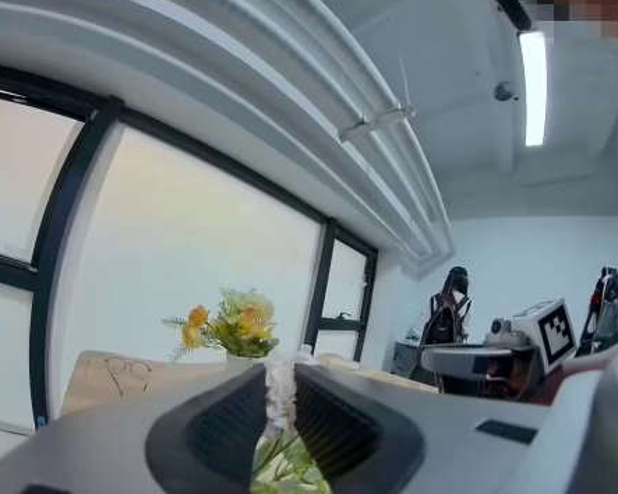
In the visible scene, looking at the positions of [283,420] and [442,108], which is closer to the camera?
[283,420]

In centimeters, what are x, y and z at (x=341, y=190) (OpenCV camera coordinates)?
(22.9, -39.7, 147.5)

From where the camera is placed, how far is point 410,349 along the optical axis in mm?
2257

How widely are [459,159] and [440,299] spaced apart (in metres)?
2.252

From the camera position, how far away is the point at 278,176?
1304 mm

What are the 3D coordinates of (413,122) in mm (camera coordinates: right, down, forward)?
(1360, -1580, 2411)

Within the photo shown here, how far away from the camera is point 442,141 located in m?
2.601

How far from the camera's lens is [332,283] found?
191.4 cm

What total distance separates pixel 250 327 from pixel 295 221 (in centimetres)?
131.0

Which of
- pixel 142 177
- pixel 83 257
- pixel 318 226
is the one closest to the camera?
pixel 83 257

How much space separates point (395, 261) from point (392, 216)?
0.543 metres

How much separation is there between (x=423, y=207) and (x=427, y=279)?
1.477 meters

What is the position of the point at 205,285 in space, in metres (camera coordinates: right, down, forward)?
(-0.564, 0.210, 1.051)

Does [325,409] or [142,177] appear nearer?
[325,409]

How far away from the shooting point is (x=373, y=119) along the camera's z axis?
40.16 inches

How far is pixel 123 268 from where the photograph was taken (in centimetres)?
74.3

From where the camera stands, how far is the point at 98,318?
0.629 metres

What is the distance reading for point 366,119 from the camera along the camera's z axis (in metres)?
1.055

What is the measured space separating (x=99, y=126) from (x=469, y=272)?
3.899m

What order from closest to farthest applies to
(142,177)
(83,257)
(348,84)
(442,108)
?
(83,257), (142,177), (348,84), (442,108)

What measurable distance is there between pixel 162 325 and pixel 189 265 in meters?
0.344

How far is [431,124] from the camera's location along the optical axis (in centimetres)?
237.9

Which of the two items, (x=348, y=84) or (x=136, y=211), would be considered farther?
(x=348, y=84)
